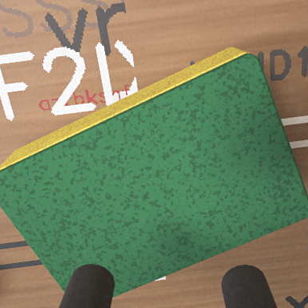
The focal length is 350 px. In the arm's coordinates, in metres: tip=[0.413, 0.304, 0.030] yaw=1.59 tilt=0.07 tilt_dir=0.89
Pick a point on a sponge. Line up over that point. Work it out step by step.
Sponge: pixel (158, 176)
Spot straight below the gripper: (161, 195)
Error right in the image ≈ -0.001 m
Error up in the image ≈ 0.008 m
Image right, in the arm's axes = (cos(yaw), sin(yaw)) = (cos(1.59), sin(1.59)) = (-0.019, 1.000)
Image up, in the arm's axes = (-sin(yaw), cos(yaw)) = (-1.000, -0.019)
Move = error right · image right + error up · image up = -0.001 · (-0.019, 1.000) + 0.008 · (-1.000, -0.019) = (-0.008, -0.001) m
New position = tip + move = (0.413, 0.304) + (-0.008, -0.001) = (0.405, 0.303) m
Length of the move = √((-0.008)² + (-0.001)²) = 0.008 m
Lined up before moving (within 0.02 m)? 0.008 < 0.02, so yes
